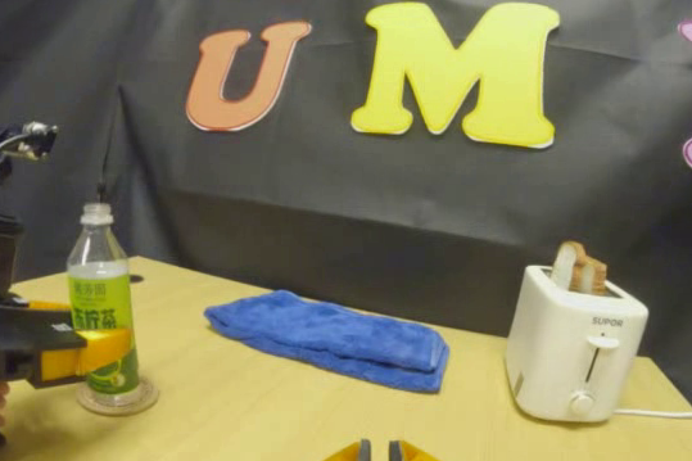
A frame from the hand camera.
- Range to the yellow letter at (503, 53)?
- ~22.1 inches
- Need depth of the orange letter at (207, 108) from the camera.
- ~31.1 inches
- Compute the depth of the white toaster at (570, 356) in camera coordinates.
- ~15.2 inches
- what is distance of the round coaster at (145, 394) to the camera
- ~13.8 inches
